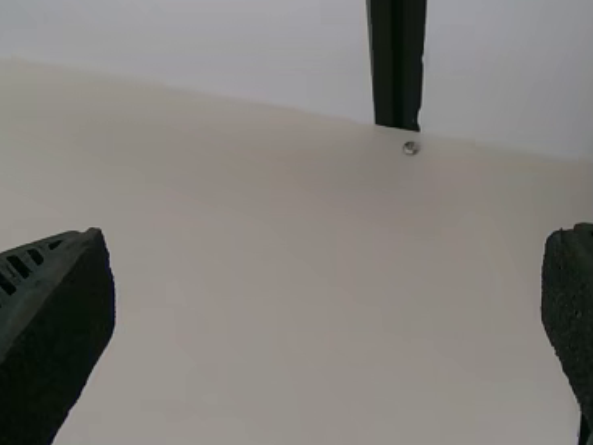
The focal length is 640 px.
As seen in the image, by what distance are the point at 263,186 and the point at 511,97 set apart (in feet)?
0.699

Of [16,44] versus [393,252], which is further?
[16,44]

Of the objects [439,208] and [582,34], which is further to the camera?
[439,208]

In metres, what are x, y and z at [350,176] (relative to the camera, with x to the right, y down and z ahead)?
(0.046, -0.039, 0.529)

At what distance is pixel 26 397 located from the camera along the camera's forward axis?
0.088 meters

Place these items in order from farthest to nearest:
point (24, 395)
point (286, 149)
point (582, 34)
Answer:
point (286, 149) > point (582, 34) > point (24, 395)

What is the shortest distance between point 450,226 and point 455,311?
0.234 feet

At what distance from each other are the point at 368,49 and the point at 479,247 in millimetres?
175

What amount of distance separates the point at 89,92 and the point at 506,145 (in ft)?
1.260

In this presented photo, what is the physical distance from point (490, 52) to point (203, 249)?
266mm

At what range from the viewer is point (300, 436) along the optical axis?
0.435 m

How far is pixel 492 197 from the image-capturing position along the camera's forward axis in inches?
19.72

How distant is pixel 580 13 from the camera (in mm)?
380

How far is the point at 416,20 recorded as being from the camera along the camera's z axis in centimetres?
43.1

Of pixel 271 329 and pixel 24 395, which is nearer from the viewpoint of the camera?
pixel 24 395

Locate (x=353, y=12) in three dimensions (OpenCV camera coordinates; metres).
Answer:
(0.041, -0.150, 0.446)

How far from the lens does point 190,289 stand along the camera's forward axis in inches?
19.64

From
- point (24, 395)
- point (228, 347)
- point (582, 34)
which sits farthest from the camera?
point (228, 347)

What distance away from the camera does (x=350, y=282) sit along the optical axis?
0.483 meters

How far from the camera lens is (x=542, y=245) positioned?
47.5cm

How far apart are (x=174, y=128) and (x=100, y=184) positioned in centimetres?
8.0

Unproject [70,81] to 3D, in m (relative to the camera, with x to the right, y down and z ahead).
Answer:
(-0.211, -0.133, 0.620)

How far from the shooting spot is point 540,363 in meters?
0.433
